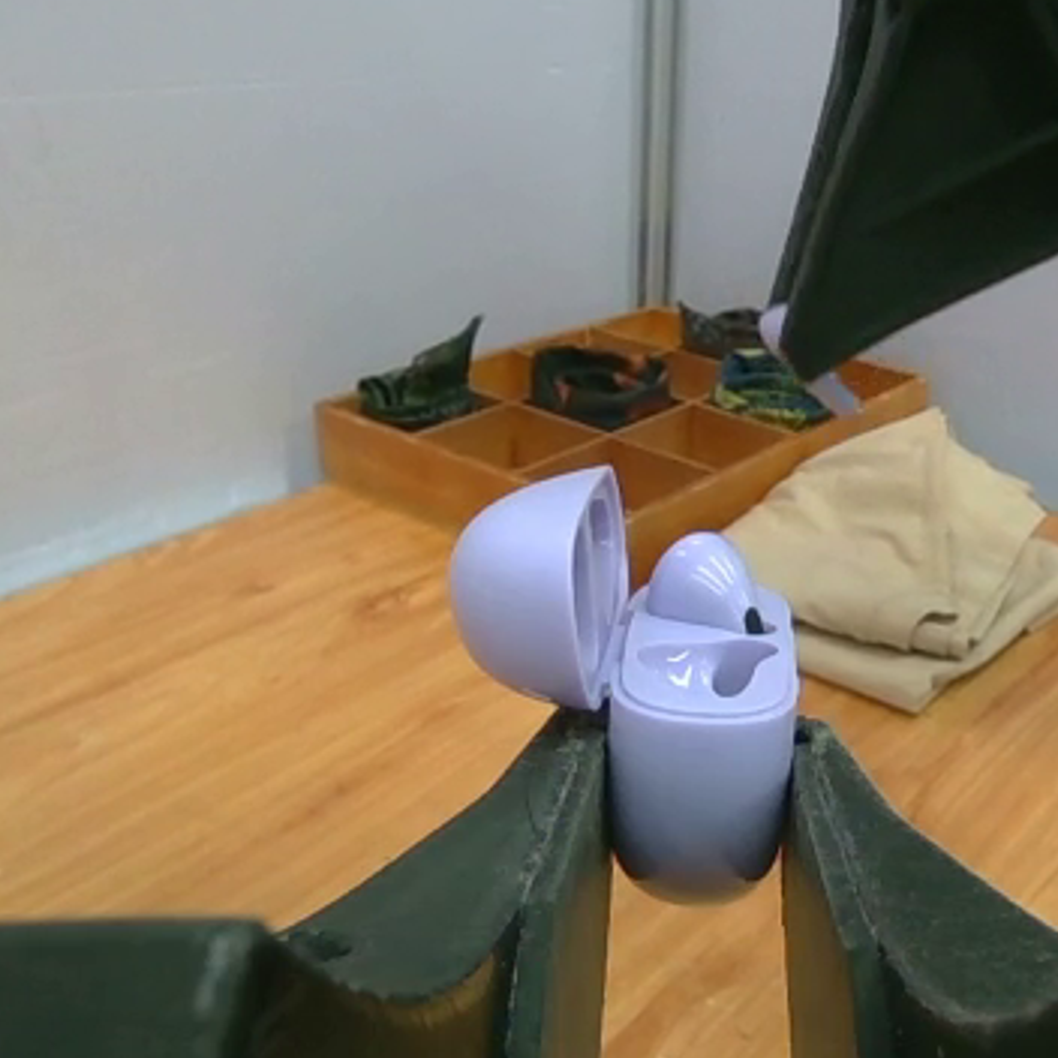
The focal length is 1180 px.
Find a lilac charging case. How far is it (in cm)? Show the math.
Location: (701, 698)
Endpoints: (527, 487), (779, 839)
Apparent span = √((779 − 527)² + (839 − 487)²) = 433 px
Real span ≈ 4.7 cm
Depth = focal length × real span / apparent span = 1180 × 4.7 / 433 = 12.8 cm
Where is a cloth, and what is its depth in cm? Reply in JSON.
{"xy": [909, 560], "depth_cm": 63.2}
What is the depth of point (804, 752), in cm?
12.5
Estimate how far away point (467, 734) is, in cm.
52.3
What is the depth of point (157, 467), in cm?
69.5
